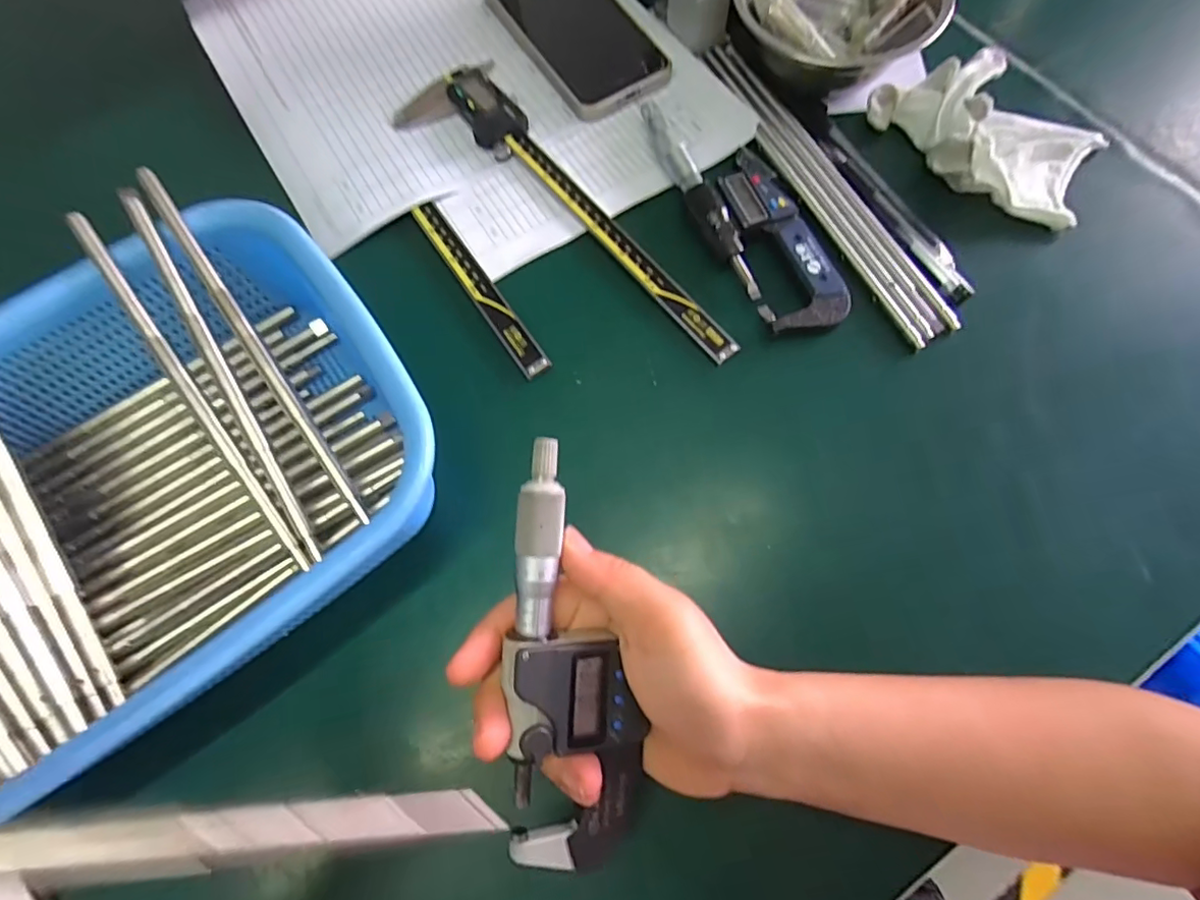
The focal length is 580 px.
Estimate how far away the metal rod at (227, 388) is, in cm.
27.4
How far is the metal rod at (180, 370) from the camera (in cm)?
27.3
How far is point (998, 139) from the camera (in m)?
0.343
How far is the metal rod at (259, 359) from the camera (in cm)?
27.5
